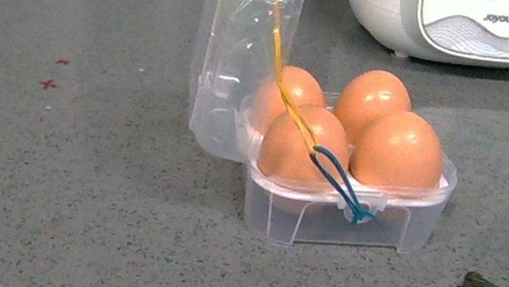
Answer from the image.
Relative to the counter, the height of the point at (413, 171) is 4.3 cm.
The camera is 16.6 cm above the counter.
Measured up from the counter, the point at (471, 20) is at 5.2 cm.
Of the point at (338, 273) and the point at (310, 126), the point at (310, 126) is higher.
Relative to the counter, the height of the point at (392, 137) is 5.4 cm.
